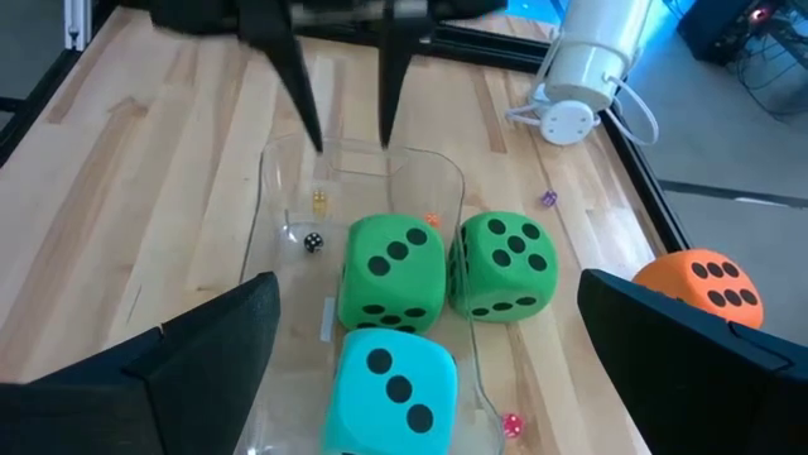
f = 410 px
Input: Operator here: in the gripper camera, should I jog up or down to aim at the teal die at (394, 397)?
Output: down
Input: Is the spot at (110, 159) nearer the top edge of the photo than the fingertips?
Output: yes
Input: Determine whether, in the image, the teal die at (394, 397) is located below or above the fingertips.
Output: below
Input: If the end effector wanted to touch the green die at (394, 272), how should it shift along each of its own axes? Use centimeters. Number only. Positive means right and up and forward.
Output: -1.6, -8.5, 18.3
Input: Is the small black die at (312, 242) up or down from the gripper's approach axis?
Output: down
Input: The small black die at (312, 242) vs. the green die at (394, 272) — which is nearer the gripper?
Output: green die
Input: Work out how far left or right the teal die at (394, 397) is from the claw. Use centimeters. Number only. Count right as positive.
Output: -1.5
